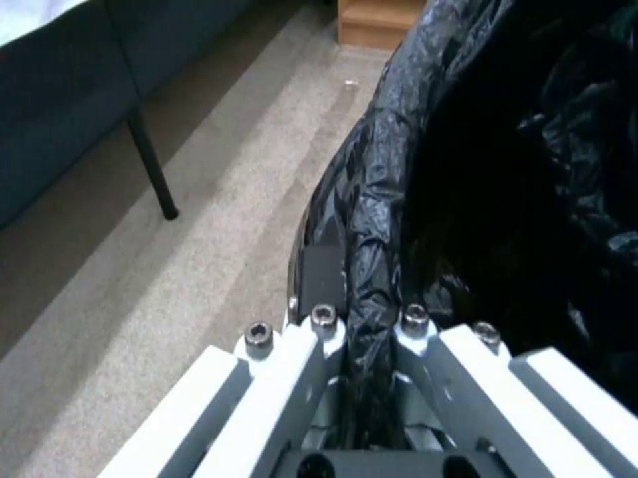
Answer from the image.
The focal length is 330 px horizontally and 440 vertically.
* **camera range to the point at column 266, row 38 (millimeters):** 1088
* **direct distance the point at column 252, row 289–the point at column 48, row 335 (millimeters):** 322
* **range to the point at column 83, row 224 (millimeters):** 639
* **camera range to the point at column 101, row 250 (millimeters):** 599
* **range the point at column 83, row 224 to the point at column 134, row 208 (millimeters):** 97
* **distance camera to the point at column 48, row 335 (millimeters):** 505
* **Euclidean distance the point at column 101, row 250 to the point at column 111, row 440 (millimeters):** 290
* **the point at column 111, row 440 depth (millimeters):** 417
